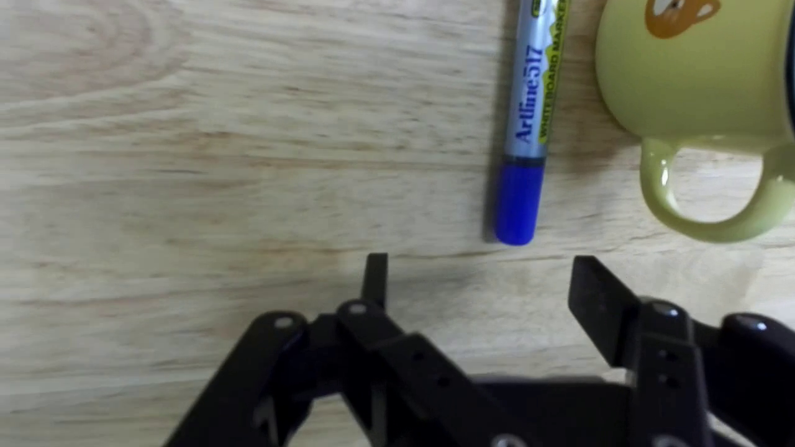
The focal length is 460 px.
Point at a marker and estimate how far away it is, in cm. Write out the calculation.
Location: (523, 135)
Edge pixels: (508, 118), (550, 124)
Apparent span = sqrt((550 - 508)^2 + (124 - 118)^2) = 42 px
Actual span ≈ 1.7 cm
Depth = focal length * actual span / apparent span = 460 * 1.7 / 42 = 18.6 cm
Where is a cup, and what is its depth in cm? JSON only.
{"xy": [694, 54], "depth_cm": 15.2}
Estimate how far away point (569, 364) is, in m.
0.25
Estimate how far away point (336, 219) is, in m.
0.19
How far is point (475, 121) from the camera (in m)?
0.19
